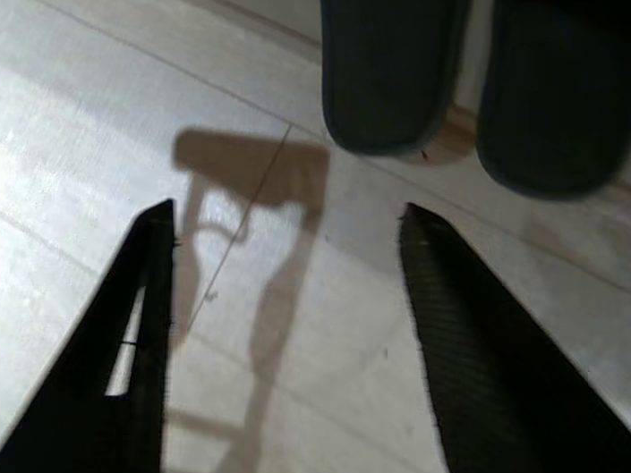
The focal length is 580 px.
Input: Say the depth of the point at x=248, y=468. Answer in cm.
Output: ~49.5cm
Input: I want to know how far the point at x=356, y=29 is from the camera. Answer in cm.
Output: ~37.0cm
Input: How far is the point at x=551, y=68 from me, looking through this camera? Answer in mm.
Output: ~352mm
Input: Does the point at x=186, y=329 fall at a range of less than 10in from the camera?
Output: Nope
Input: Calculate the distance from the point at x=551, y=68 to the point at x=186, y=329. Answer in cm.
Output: ~34.0cm
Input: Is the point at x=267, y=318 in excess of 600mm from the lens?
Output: Nope
